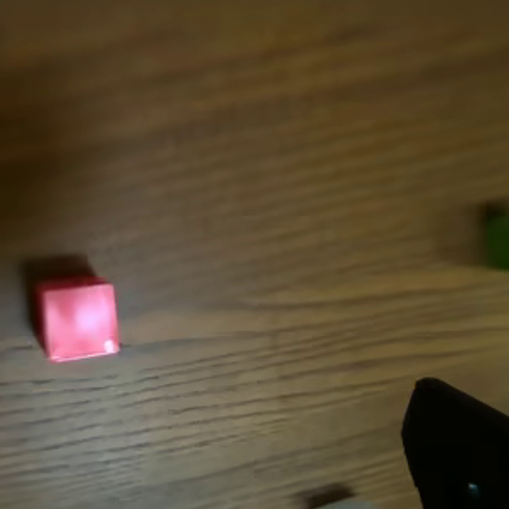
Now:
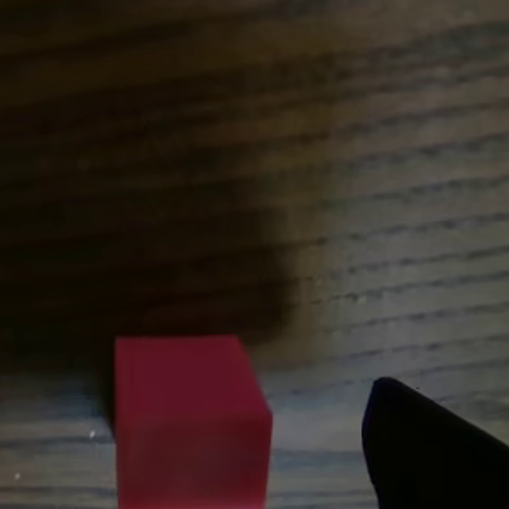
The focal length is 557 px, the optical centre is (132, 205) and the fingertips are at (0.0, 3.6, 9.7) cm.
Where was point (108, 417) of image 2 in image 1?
[35, 332]
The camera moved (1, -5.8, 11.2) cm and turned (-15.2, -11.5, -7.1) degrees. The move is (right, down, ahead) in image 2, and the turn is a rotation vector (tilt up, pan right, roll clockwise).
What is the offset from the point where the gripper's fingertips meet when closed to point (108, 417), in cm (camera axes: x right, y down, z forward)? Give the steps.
Same point in image 1: (35, 332)
Lens distortion: small
With the camera's turn undone = (35, 332) rotated by (15.2, 11.5, 7.1) degrees = (144, 176)
Disparity in y = 176 - 417 = -241 px
Pixels from centre = 176 - 205 = -29 px
Depth = (focal length * move down - pixels from centre * move ahead) / disparity = (557 * (-5.8) - (-29) * 11.2) / (-241) = (-3230.6 - (-324.8)) / (-241) = -2905.8 / (-241) = 12.1 cm
Right of the camera = (x - centre x) * depth / focal length = (108 - 132) * 12.1 / 557 = -0.5 cm
Down from the camera = (y - centre y) * depth / focal length = (417 - 205) * 12.1 / 557 = 4.6 cm
Offset = (right, down, depth) - fingertips = (-0.5, 4.6, 12.1) - (0.0, 3.6, 9.7) = (-0.5, 1.0, 2.4) cm
Between the fingers? no
